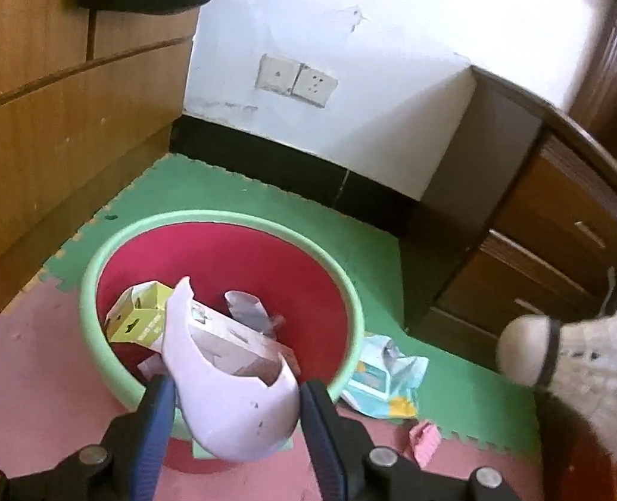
### How far away from the viewer does point (24, 73) sit?
303 millimeters

### Give the 3D distance separating the yellow-green carton seen at (139, 317) and the green-rimmed red basin seen at (354, 302).
195 millimeters

### Range to the green-rimmed red basin seen at (354, 302)?
337 millimeters

### Compare the depth of the broken lilac plastic shell seen at (231, 398) and the yellow-green carton seen at (139, 317); which is closer to the camera?
The broken lilac plastic shell

### Report the depth value at point (348, 379).
284 millimeters

### From where this photo was taken, how far away is point (314, 19)?
722 millimeters

### What's the z-distance of point (201, 90) from the camera?
854 millimeters

### Estimate the camera's range to point (131, 459).
67 millimeters

